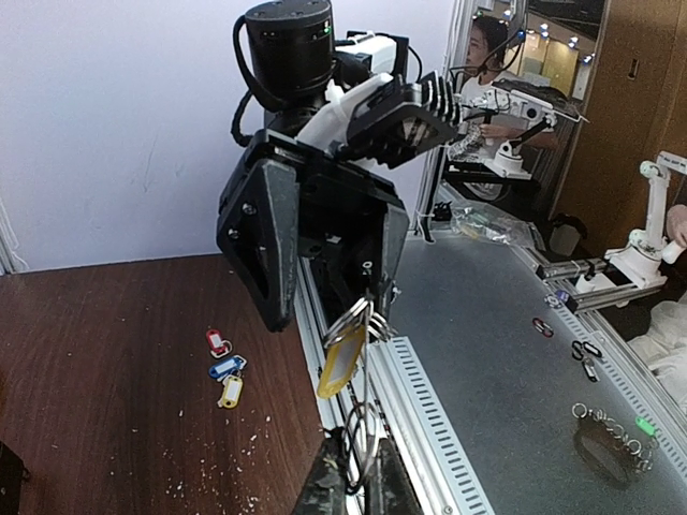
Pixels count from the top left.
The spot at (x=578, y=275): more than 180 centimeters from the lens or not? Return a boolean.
False
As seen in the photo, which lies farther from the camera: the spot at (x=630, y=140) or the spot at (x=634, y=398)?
The spot at (x=630, y=140)
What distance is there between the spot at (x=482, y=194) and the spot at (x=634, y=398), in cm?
About 97.3 centimeters
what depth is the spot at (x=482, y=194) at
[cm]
About 130.0 centimeters
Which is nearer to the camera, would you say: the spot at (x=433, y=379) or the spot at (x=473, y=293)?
The spot at (x=433, y=379)
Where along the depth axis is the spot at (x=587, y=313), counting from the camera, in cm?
About 65.3 centimeters
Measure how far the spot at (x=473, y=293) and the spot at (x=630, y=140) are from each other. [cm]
About 236.8 centimeters
